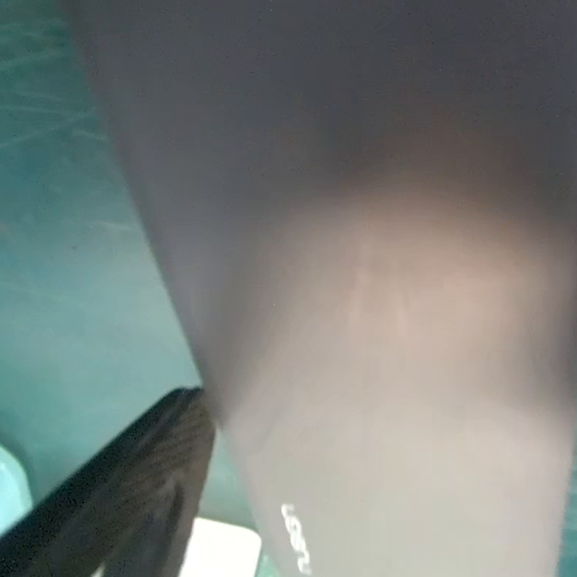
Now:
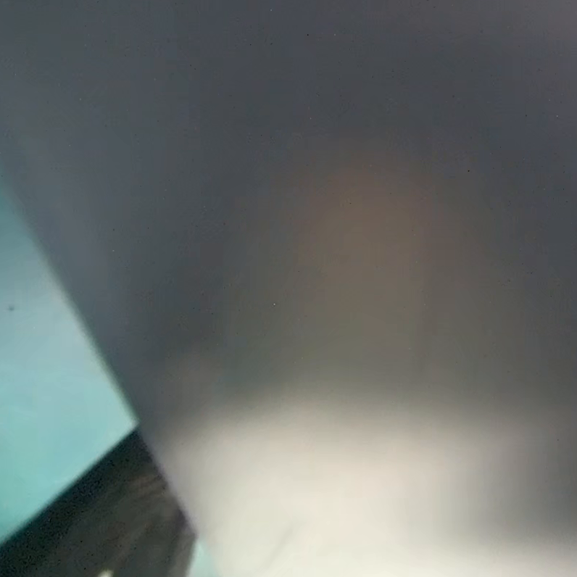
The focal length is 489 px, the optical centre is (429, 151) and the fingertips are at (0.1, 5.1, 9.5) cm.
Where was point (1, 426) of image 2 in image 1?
[56, 358]
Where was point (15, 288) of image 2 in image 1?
[81, 231]
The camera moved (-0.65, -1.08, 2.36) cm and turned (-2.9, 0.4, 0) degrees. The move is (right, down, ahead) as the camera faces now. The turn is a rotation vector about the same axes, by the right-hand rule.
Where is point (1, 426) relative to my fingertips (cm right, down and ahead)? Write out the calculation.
Match in image 1: (56, 358)
Lens distortion: small
Without the rotation = (56, 358) rotated by (2.9, -0.4, 0) degrees = (58, 330)
Disparity in y = 330 − 426 = -96 px
Pixels from centre = 330 − 151 = 179 px
Depth = (focal length × move down − pixels from centre × move ahead) ÷ disparity = (489 × (-1.08) − 179 × 2.36) ÷ (-96) = (-528.12 − 422.44) ÷ (-96) = -950.56 ÷ (-96) = 9.9 cm
Right of the camera ≈ -8.7 cm
Down from the camera ≈ 5.2 cm
Offset = (right, down, depth) − fingertips = (-8.7, 5.2, 9.9) − (0.1, 5.1, 9.5) = (-8.8, 0.1, 0.4) cm
Between the fingers? no
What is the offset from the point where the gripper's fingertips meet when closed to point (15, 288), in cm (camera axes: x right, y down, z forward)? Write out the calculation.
Match in image 1: (81, 231)
Lens distortion: small
Without the rotation = (81, 231) rotated by (2.9, -0.4, 0) degrees = (78, 206)
Disparity in y = 206 − 288 = -82 px
Pixels from centre = 206 − 151 = 55 px
Depth = (focal length × move down − pixels from centre × move ahead) ÷ disparity = (489 × (-1.08) − 55 × 2.36) ÷ (-82) = (-528.12 − 129.8) ÷ (-82) = -657.92 ÷ (-82) = 8.0 cm
Right of the camera = (x − centre x) × depth ÷ focal length = (15 − 429) × 8.0 ÷ 489 = -6.8 cm
Down from the camera = (y − centre y) × depth ÷ focal length = (288 − 151) × 8.0 ÷ 489 = 2.2 cm
Offset = (right, down, depth) − fingertips = (-6.8, 2.2, 8.0) − (0.1, 5.1, 9.5) = (-6.9, -2.9, -1.5) cm
Between the fingers? no
